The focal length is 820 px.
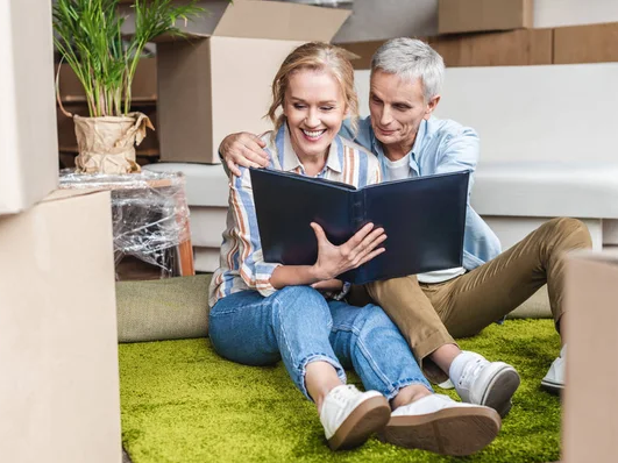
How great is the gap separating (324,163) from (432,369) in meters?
0.46

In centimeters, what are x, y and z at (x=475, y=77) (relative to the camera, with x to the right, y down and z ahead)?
(57, -53, 280)

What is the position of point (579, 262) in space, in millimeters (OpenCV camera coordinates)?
(207, 24, 627)

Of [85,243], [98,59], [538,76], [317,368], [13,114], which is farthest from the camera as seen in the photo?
[538,76]

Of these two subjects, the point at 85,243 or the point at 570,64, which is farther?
the point at 570,64

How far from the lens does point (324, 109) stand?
1523 millimetres

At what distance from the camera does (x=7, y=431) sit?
0.94 meters

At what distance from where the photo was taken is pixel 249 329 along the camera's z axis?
1.51m

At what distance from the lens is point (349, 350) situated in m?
1.47

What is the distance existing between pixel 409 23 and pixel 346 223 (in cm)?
218

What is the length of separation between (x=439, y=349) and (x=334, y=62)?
0.56 meters

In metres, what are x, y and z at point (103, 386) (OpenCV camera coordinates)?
(-0.28, 0.21, 1.11)

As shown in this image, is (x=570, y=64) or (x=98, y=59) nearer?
(x=98, y=59)

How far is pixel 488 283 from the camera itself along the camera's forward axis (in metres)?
1.61

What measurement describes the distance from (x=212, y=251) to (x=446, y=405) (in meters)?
1.59

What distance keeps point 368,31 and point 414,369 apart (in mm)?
2381

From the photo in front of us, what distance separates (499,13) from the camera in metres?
2.94

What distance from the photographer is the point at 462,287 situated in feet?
5.43

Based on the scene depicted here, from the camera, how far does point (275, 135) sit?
1.61 meters

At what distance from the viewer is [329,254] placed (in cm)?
136

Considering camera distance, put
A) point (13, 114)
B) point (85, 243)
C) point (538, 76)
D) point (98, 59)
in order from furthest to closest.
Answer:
1. point (538, 76)
2. point (98, 59)
3. point (85, 243)
4. point (13, 114)

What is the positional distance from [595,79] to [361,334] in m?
1.62

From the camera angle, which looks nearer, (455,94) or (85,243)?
(85,243)
